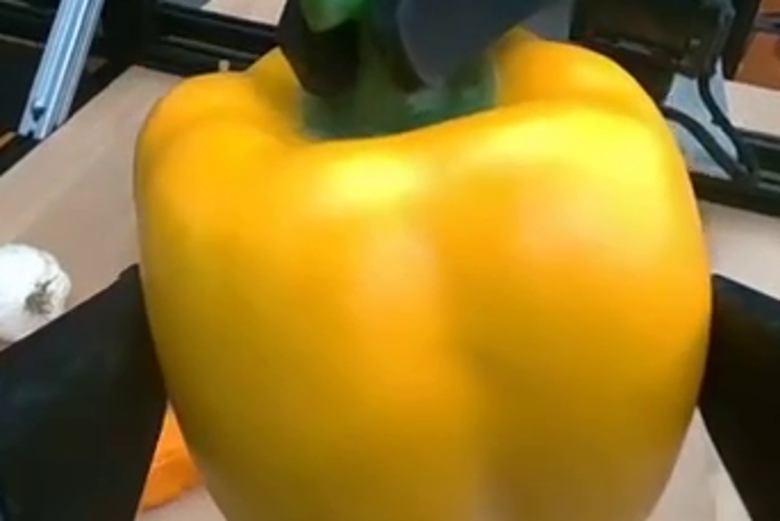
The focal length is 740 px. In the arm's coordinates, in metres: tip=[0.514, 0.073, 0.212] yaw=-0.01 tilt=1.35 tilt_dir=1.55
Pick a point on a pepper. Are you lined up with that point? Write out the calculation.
Pepper: at (426, 283)
Going straight down, the gripper lands at: (441, 305)
Gap right in the picture ≈ -0.007 m
Gap up in the picture ≈ -0.022 m, after correcting for the viewing angle (in raw pixels, the point is above the landing spot)
Picture right, in the arm's axes = (cos(yaw), sin(yaw)) = (cos(-0.01), sin(-0.01)) = (1.000, -0.010)
Picture up, in the arm's axes = (-sin(yaw), cos(yaw)) = (0.010, 1.000)
Move = gap right * picture right + gap up * picture up = -0.007 * (1.000, -0.010) + (-0.022) * (0.010, 1.000) = (-0.007, -0.022) m
New position = tip + move = (0.514, 0.073) + (-0.007, -0.022) = (0.507, 0.051) m
Distance to move = sqrt((-0.007)^2 + (-0.022)^2) = 0.023 m
Lined up (within 0.02 m)? 0.023 >= 0.02, so no
